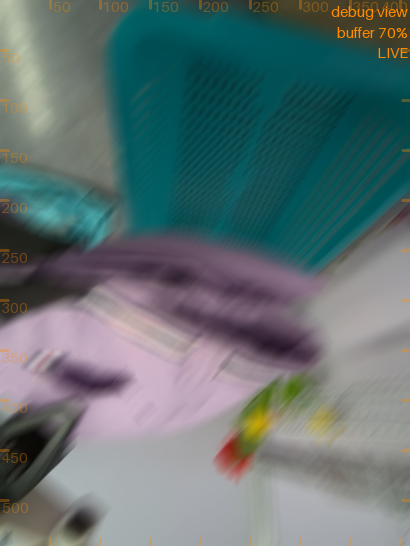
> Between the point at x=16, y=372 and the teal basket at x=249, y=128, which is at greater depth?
The teal basket at x=249, y=128.
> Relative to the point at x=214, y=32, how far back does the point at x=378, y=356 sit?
About 29.1 centimetres.
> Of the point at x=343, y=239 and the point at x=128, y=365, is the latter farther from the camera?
No.
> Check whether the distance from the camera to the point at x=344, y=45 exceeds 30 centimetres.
No.
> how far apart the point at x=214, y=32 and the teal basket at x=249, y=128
About 15.1 centimetres.
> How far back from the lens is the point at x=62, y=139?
About 29.6 centimetres.
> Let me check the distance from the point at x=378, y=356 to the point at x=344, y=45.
About 46.0 centimetres.
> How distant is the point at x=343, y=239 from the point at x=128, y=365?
About 26.4 centimetres.
